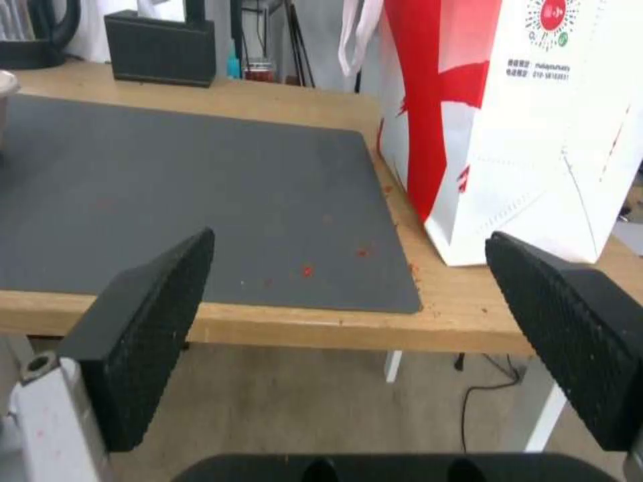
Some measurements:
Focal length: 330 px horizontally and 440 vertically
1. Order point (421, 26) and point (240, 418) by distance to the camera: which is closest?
Point (421, 26).
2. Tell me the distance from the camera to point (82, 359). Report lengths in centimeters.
6.5 cm.
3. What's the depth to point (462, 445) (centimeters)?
116.2 cm.
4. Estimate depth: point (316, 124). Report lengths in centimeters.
65.2 cm.
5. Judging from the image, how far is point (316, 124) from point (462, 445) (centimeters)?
102.3 cm.
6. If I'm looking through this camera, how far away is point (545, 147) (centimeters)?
30.6 cm.
